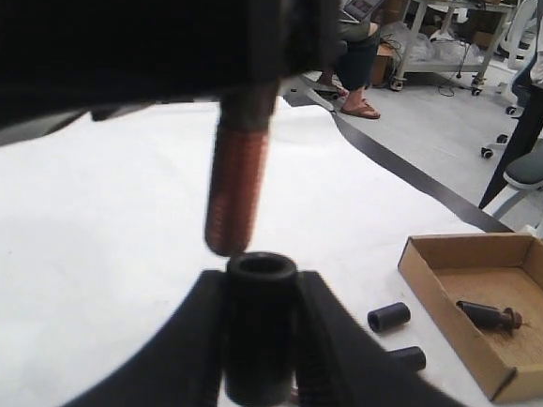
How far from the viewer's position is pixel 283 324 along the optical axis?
0.356ft

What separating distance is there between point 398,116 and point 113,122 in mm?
2653

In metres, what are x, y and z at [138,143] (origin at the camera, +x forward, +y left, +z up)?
(0.600, 0.176, 0.079)

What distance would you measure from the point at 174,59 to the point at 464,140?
309.2cm

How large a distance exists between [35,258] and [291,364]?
355 mm

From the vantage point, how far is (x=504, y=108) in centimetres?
359.0

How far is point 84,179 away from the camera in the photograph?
1.671ft

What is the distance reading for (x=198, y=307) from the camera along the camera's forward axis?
0.313 ft

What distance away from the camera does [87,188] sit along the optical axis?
49.7cm

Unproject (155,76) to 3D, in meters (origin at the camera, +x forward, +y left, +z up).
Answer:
(0.063, 0.016, 0.018)

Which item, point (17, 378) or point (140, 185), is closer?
point (17, 378)

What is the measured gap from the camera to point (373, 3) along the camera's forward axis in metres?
2.757

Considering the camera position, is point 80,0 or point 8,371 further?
point 8,371

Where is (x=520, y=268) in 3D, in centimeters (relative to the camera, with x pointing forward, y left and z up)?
(51.4, -27.0, -7.0)

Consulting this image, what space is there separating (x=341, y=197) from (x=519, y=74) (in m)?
2.781

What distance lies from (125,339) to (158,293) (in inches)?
2.02

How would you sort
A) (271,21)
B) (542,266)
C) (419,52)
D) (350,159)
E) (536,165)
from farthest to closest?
(419,52) → (536,165) → (350,159) → (542,266) → (271,21)

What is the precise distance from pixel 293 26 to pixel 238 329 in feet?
0.226

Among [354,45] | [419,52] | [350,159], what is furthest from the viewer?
[419,52]

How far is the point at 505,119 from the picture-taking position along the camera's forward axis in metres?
3.357

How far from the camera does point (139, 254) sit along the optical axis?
0.426 metres

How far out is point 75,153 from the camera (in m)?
0.553

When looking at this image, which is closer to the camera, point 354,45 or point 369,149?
point 369,149
